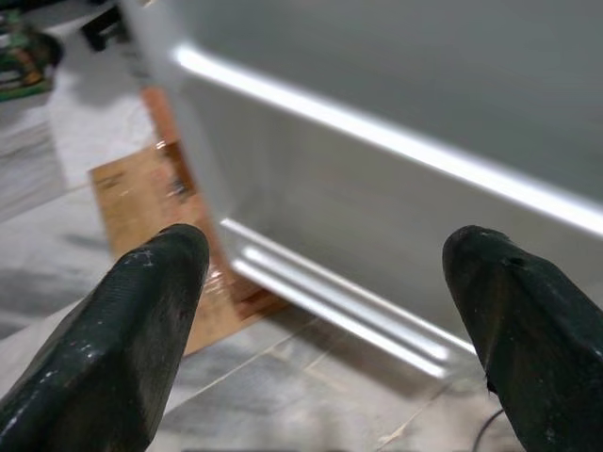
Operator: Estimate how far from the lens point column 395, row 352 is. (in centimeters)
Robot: Its depth is about 51.0 centimeters.
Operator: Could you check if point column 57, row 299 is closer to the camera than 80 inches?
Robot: yes
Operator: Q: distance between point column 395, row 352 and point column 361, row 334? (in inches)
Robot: The distance is about 2.0 inches.
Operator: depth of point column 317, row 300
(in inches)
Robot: I'd say 20.4 inches.
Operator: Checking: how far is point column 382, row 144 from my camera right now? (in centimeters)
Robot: Point column 382, row 144 sits about 25.0 centimeters away.
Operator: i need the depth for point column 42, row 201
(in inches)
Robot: Somewhere near 39.0 inches.
